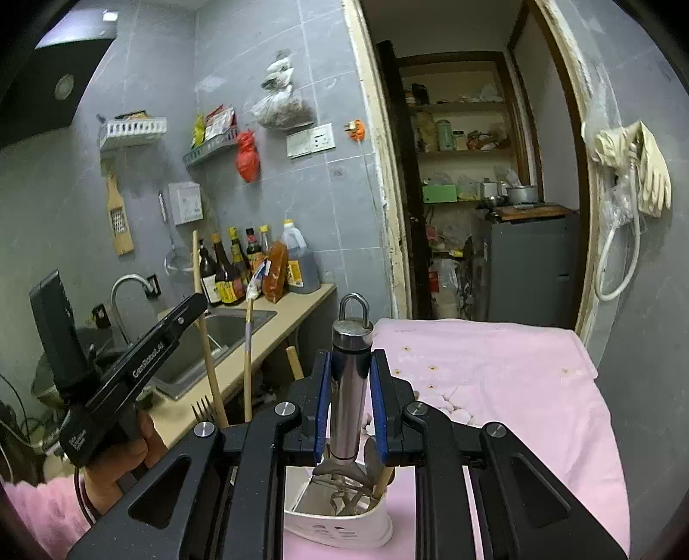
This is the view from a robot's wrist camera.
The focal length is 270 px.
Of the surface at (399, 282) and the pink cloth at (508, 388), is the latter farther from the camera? No.
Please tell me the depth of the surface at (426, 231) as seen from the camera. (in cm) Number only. 175.2
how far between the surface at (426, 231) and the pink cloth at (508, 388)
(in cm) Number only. 153.5
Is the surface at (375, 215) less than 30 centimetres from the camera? No.
